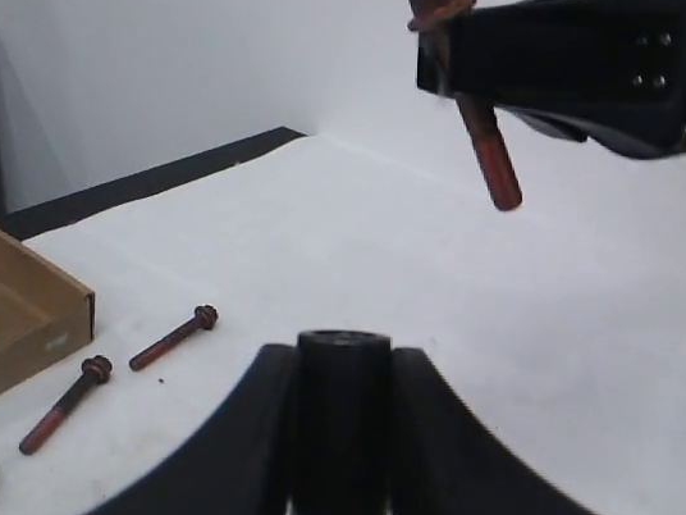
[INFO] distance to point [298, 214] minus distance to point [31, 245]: 11 centimetres
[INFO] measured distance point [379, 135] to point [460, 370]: 43 centimetres
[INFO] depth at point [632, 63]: 19 centimetres
